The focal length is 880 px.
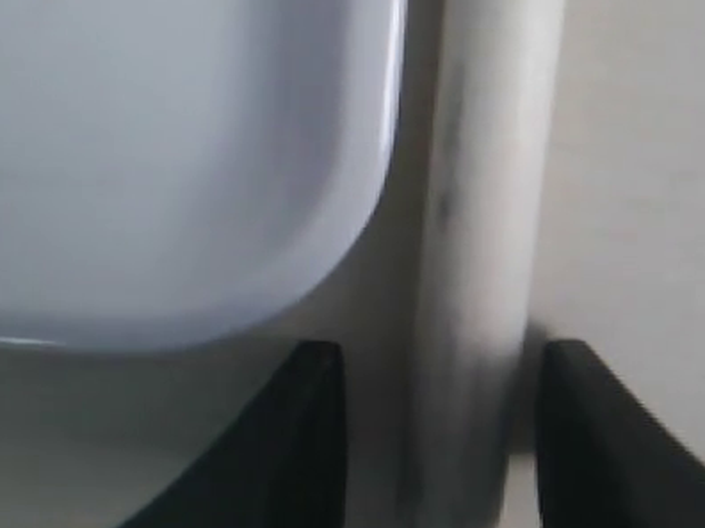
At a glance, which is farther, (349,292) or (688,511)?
(349,292)

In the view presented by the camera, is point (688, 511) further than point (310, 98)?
No

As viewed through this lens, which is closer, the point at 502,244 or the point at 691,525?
the point at 691,525

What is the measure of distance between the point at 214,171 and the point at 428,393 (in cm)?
3.8

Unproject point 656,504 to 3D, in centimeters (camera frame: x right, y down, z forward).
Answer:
(2.7, 2.1, 7.9)

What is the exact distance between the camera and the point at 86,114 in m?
0.105

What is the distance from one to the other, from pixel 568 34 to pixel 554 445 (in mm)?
50

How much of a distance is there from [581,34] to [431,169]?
0.078 ft

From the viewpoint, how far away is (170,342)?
11.5 cm

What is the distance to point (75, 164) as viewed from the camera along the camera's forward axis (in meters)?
0.107

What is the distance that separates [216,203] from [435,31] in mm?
33

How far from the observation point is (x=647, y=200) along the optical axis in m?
0.107

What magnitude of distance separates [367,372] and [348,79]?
0.038 m

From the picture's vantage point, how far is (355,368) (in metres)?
0.116

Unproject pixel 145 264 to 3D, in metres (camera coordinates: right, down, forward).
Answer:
(-0.025, 0.000, 0.110)

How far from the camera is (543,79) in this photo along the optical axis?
0.101m

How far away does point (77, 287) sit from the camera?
0.367 ft

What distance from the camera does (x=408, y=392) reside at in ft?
0.381

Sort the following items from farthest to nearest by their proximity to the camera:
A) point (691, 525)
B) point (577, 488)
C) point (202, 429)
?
point (202, 429)
point (577, 488)
point (691, 525)

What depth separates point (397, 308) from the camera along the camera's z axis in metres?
0.113

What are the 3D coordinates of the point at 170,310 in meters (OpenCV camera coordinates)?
(-0.022, 0.006, 0.113)

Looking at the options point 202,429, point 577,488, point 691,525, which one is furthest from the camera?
point 202,429

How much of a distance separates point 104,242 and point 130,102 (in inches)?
0.69
